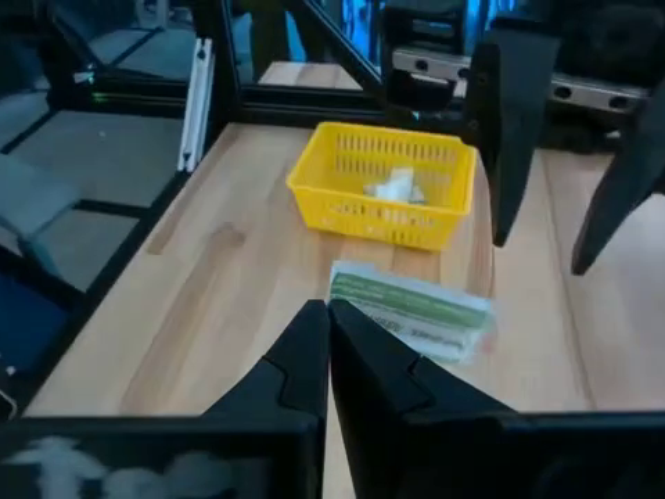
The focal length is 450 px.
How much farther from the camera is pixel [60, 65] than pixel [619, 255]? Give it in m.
0.186 m
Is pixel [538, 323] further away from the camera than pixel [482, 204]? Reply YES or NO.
NO
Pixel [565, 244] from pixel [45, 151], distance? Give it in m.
2.259 m
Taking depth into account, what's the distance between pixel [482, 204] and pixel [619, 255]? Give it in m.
0.121 m
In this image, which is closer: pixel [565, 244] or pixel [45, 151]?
pixel [565, 244]
